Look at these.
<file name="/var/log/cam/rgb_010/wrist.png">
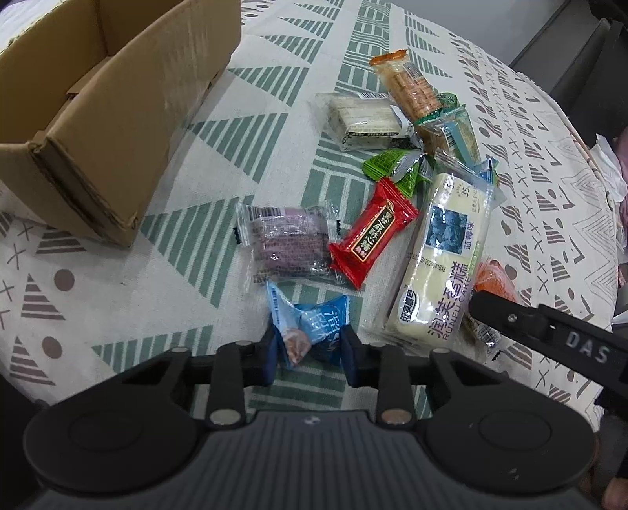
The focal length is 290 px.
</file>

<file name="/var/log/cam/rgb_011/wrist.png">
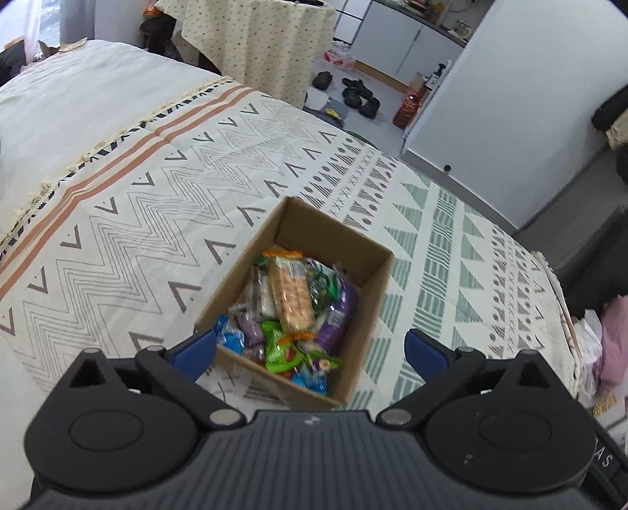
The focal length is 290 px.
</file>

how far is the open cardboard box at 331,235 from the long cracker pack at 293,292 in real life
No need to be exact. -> about 10 cm
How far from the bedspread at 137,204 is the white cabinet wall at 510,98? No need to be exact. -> about 162 cm
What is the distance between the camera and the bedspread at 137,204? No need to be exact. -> about 38 cm
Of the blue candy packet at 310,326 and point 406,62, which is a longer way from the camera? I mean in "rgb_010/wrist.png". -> point 406,62
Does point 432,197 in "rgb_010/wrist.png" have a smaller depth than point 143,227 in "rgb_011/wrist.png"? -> yes
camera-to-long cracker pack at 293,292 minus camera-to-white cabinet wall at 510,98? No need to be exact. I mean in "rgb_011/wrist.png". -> about -76 cm
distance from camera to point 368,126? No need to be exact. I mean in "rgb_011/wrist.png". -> about 163 cm
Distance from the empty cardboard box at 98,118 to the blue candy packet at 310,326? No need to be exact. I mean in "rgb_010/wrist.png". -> about 13 cm
